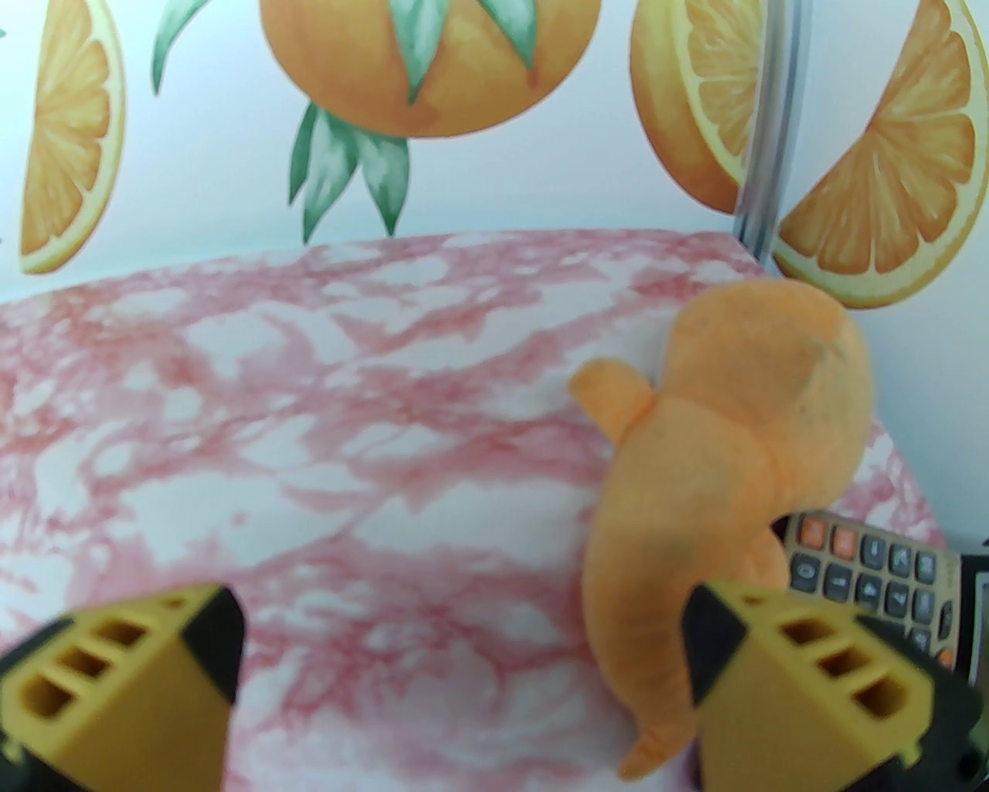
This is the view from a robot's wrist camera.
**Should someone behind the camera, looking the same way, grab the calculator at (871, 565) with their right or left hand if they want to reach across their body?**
Left.

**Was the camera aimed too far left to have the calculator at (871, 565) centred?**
Yes.

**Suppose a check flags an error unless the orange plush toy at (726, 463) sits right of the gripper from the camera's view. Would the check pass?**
Yes.

